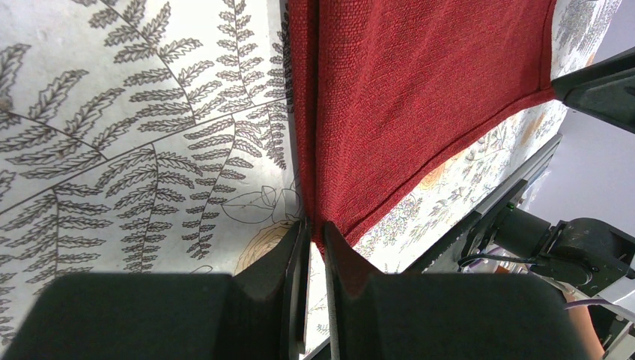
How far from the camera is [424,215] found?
27.1 centimetres

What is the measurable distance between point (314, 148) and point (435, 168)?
124 mm

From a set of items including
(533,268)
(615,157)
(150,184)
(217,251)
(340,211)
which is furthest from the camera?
(615,157)

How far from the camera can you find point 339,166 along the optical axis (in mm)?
138

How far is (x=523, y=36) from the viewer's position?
0.234 m

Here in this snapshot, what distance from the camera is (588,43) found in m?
0.432

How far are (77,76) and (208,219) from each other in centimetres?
5.7

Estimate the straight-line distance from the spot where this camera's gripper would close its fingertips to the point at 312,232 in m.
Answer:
0.005

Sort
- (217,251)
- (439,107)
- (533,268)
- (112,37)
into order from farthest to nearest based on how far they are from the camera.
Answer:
(533,268) → (439,107) → (217,251) → (112,37)

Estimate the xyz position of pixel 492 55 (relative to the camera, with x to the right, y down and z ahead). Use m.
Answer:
(0.115, -0.085, 0.212)

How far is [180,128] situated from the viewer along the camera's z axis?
0.091 m

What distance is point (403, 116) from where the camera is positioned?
0.167 m

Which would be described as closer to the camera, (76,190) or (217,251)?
(76,190)

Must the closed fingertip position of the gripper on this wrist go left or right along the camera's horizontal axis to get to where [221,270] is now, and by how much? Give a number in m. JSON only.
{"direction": "left", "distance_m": 0.037}

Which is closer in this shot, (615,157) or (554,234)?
(554,234)

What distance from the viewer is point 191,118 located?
92 millimetres

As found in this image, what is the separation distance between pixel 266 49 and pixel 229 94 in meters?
0.018

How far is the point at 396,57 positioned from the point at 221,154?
0.088 m

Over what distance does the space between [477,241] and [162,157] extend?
43.0cm

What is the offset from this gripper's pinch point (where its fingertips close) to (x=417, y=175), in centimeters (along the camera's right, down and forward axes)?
(6.5, -2.4, 5.7)

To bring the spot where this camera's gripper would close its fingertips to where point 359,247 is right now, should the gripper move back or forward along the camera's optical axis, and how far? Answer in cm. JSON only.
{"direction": "forward", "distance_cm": 5.7}

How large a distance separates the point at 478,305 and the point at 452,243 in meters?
0.368

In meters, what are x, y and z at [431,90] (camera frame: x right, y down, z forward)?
(0.062, -0.051, 0.176)

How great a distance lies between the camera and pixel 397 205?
22.1 cm

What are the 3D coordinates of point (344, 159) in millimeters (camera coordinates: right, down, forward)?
(11, -11, 142)

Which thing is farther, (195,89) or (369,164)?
(369,164)

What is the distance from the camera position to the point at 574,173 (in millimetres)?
655
